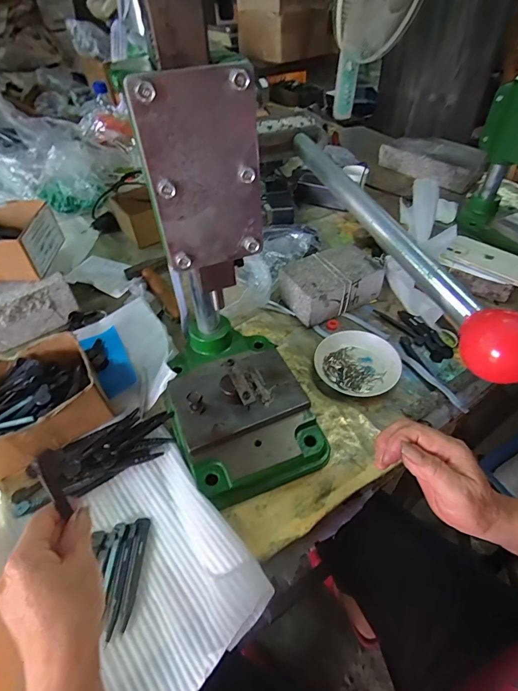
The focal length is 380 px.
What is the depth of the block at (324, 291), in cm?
64.0
